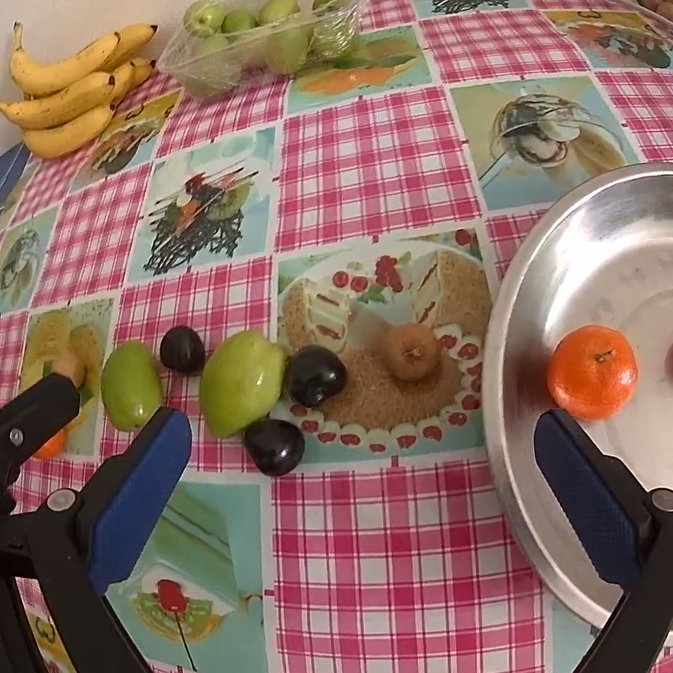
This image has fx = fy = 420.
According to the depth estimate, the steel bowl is nineteen centimetres from the camera.
